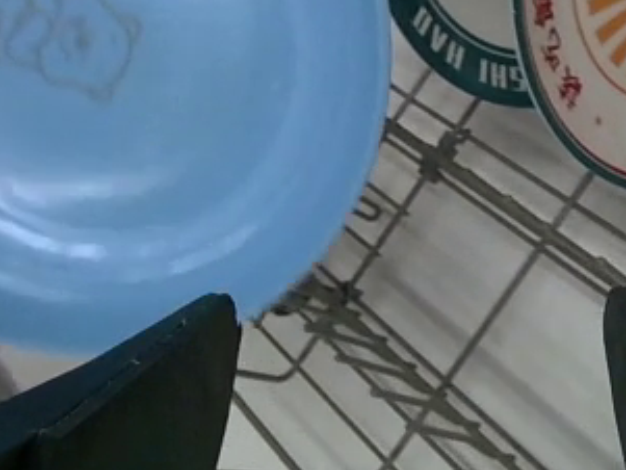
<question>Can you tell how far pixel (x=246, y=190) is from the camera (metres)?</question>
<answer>That's 0.258m.</answer>
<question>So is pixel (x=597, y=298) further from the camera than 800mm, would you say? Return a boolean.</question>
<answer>false</answer>
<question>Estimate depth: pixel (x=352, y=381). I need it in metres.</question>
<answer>It's roughly 0.512m from the lens.</answer>
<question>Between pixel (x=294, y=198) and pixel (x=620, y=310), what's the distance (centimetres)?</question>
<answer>About 13.2cm, straight-line.</answer>
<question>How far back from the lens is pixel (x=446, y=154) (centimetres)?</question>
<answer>About 49.3cm from the camera.</answer>
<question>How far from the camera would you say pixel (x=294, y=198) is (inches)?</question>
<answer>Roughly 9.8in from the viewpoint.</answer>
